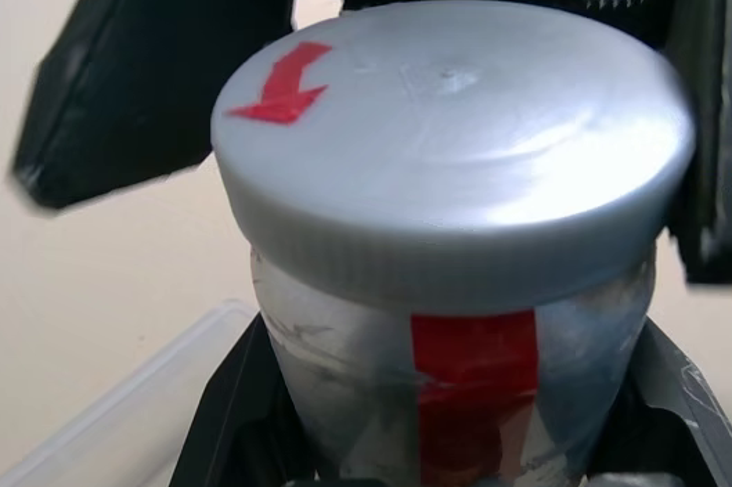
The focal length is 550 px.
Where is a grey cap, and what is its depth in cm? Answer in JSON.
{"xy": [486, 158], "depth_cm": 5.7}
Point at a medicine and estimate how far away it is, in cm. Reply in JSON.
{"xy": [451, 175], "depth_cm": 5.6}
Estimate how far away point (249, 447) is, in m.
0.079
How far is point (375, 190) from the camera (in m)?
0.055
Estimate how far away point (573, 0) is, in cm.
11.0
